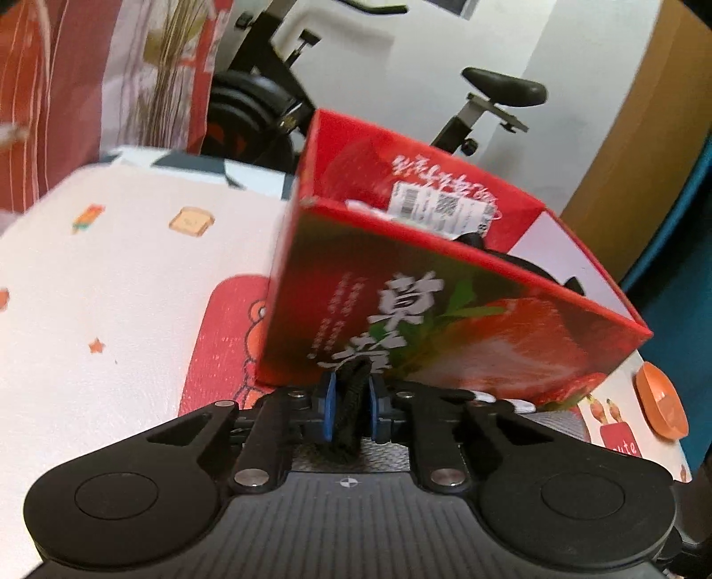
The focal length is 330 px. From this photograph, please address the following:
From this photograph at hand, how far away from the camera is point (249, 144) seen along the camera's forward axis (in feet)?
2.53

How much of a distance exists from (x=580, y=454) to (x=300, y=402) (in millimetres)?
79

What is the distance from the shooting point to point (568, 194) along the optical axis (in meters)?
0.65

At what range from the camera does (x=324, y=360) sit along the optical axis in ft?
0.60

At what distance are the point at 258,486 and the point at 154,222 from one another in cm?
30.2

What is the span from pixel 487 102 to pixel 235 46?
2.247 feet

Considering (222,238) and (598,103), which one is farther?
(598,103)

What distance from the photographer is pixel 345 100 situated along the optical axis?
95.2cm

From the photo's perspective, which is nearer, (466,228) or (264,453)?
(264,453)

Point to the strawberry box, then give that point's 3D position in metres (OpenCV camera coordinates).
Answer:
(445, 329), at (0.050, 0.016, 0.169)

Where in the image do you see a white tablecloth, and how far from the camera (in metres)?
(111, 290), 0.205 metres

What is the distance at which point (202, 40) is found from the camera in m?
0.45

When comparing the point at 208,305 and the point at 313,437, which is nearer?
the point at 313,437

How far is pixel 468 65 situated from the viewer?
2.836 feet

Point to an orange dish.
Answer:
[658,405]

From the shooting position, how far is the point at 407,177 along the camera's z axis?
0.33m

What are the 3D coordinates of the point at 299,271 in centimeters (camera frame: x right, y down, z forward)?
(-2.1, -1.2, 14.0)

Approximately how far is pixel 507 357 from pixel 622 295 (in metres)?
0.17

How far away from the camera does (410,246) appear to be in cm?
13.4

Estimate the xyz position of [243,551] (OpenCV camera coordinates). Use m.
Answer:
(-0.016, 0.038, 0.038)
